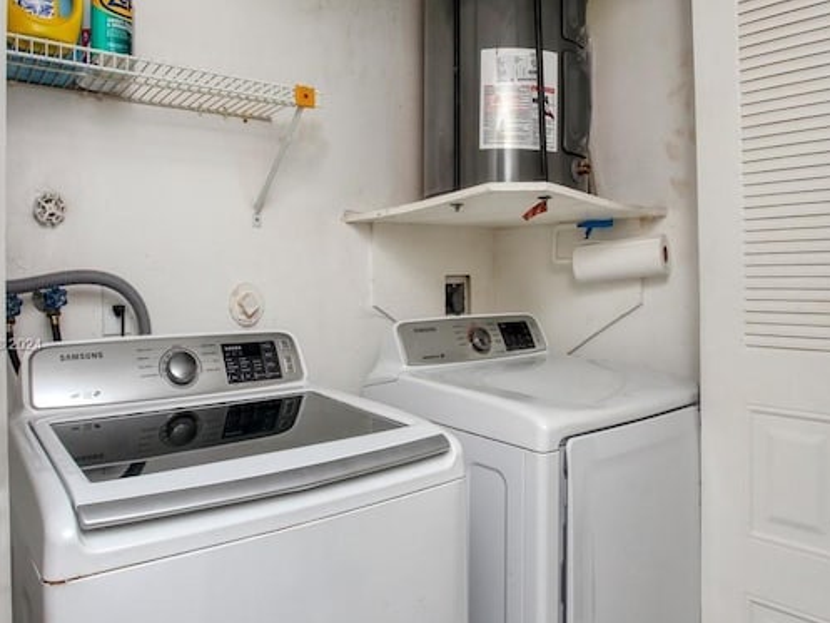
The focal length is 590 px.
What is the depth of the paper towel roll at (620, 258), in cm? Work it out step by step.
Opposite edges: (571, 266), (669, 255)
Physical size ≈ 31.5 cm
Size in pixels = √((669 - 571)² + (266 - 255)²) = 99 px
Depth = focal length × physical size / size in pixels = 590 × 31.5 / 99 = 187.7 cm
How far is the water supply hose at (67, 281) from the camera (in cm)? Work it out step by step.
Opposite edges: (7, 280), (151, 326)
Physical size ≈ 38.8 cm
Size in pixels = √((151 - 7)² + (326 - 280)²) = 151 px
Depth = focal length × physical size / size in pixels = 590 × 38.8 / 151 = 151.6 cm
